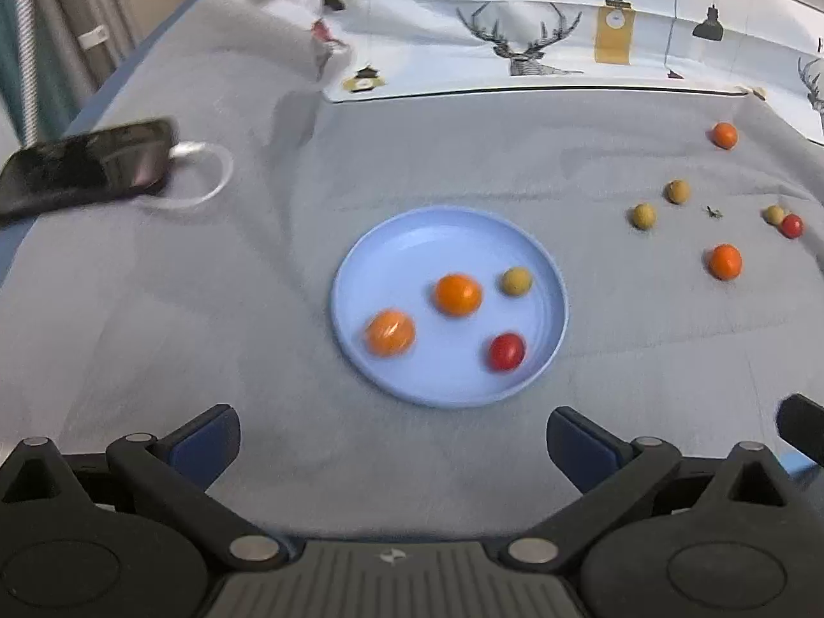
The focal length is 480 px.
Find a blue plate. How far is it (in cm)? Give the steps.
Location: (410, 252)
Opposite edges: (335, 277), (562, 338)
Size in the image = sqrt((562 - 335)**2 + (338 - 277)**2) = 235 px
Real size ~ 20.0 cm
Distance = focal length * real size / size in the image = 480 * 20.0 / 235 = 40.9 cm
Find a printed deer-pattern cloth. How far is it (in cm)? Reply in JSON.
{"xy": [537, 42], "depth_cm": 63.1}
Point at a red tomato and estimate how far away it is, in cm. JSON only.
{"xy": [791, 226], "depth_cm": 44.4}
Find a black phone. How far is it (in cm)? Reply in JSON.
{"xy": [85, 166], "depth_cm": 29.2}
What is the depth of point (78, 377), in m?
0.236
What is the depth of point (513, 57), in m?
0.639
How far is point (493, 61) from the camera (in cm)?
63.6
